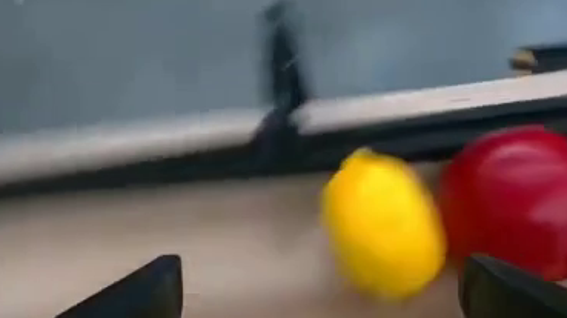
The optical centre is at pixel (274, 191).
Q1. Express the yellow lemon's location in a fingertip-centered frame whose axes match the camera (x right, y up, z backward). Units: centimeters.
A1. (3.2, 0.4, -10.7)

